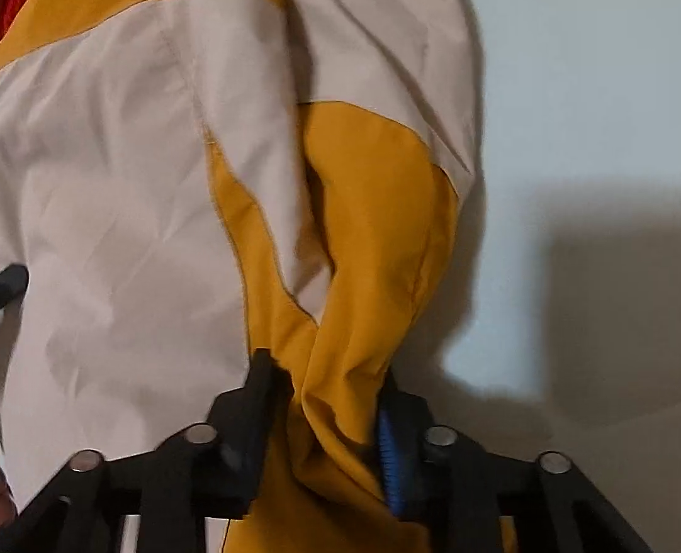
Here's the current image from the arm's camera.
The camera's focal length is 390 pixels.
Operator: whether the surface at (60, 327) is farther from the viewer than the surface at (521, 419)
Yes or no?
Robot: Yes
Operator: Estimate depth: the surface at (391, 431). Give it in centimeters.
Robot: Approximately 8.1 cm
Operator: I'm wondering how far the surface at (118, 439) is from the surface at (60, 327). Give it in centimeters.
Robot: Approximately 5.6 cm
